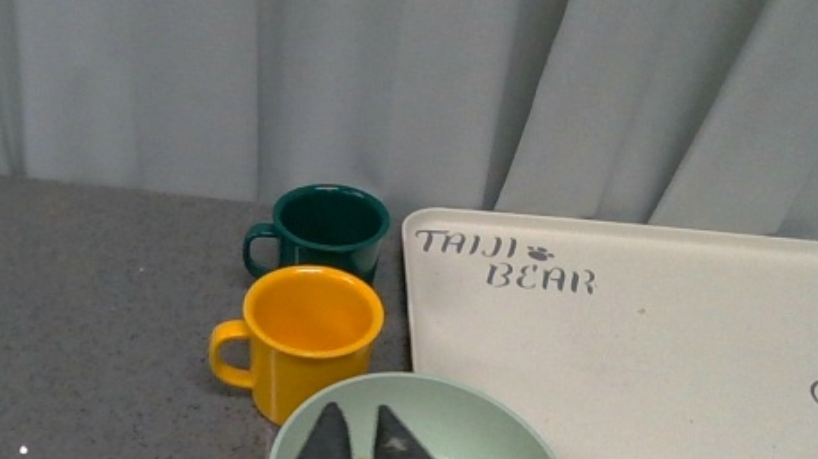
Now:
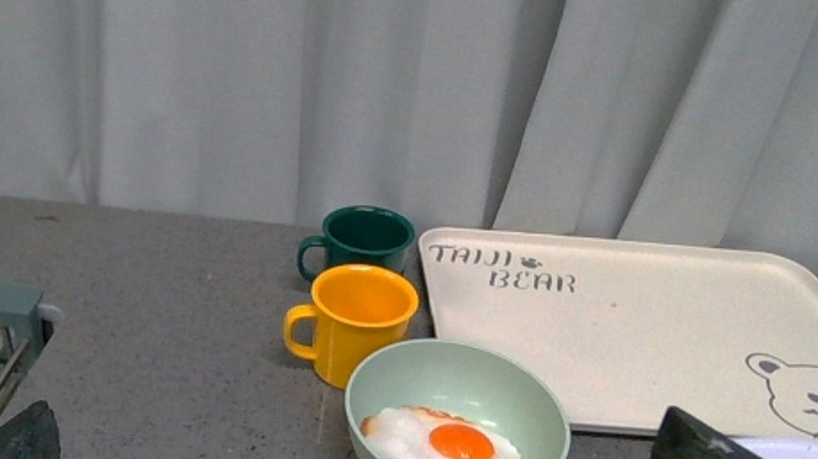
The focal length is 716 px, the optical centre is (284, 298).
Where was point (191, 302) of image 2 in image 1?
[112, 304]
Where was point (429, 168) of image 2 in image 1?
[417, 136]
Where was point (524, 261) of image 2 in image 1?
[531, 252]
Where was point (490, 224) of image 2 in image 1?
[492, 203]
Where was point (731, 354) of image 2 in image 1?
[792, 381]
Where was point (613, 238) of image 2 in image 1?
[644, 222]
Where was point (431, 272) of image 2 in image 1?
[415, 265]
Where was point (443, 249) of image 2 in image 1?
[433, 234]
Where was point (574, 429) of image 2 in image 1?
out of view
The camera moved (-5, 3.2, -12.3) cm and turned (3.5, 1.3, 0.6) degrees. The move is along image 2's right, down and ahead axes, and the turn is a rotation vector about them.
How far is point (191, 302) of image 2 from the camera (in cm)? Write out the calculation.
In image 1: (112, 304)
Lens distortion: small
Corrected for the turn = (112, 304) rotated by (-3.5, -1.3, -0.6) degrees = (95, 350)
Parallax in x = 95 - 191 = -96 px
Pixels from centre = 95 - 284 = -189 px
Depth = (focal length * move right - pixels from centre * move ahead) / parallax = (716 * (-5) - (-189) * (-12.3)) / (-96) = (-3580 - 2324.7) / (-96) = -5904.7 / (-96) = 61.5 cm
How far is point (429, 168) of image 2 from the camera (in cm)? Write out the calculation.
In image 1: (417, 136)
Lens distortion: small
Corrected for the turn = (417, 136) rotated by (-3.5, -1.3, -0.6) degrees = (397, 181)
Parallax in x = 397 - 429 = -32 px
Pixels from centre = 397 - 284 = 113 px
Depth = (focal length * move right - pixels from centre * move ahead) / parallax = (716 * (-5) - 113 * (-12.3)) / (-32) = (-3580 - (-1389.9)) / (-32) = -2190.1 / (-32) = 68.4 cm
